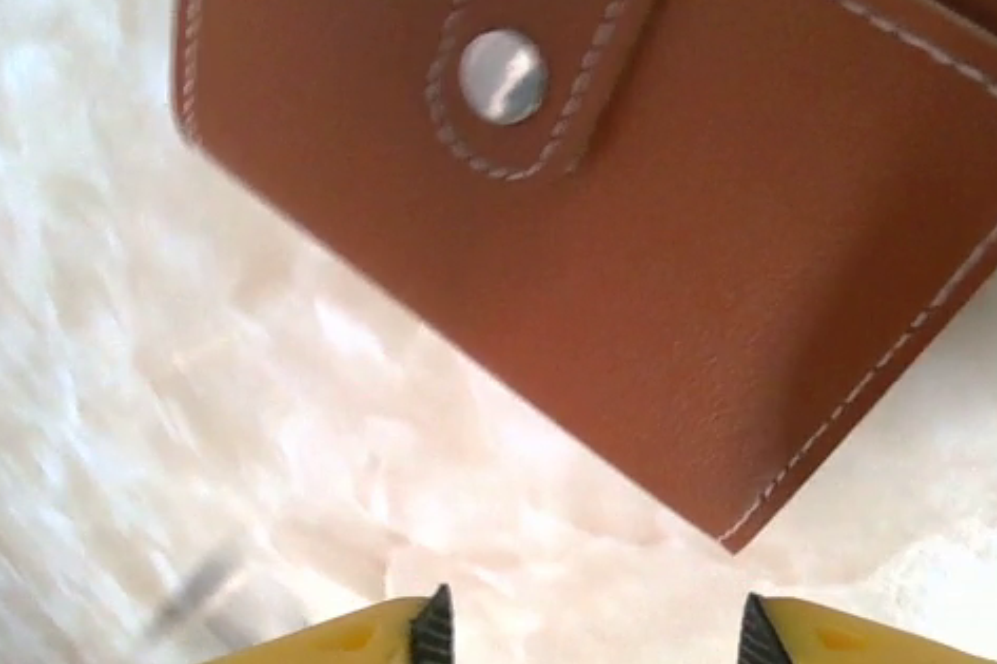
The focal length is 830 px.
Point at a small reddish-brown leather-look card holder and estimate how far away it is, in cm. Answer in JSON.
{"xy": [677, 108], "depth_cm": 8.8}
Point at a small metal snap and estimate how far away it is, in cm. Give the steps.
Position in the image: (502, 72)
Edge pixels: (482, 34), (524, 119)
Size in pixels = √((524 − 482)² + (119 − 34)²) = 95 px
Actual size ≈ 1.1 cm
Distance = focal length × actual size / size in pixels = 830 × 1.1 / 95 = 9.6 cm
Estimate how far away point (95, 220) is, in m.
0.187
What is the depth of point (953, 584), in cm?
11.5
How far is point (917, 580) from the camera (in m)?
0.118
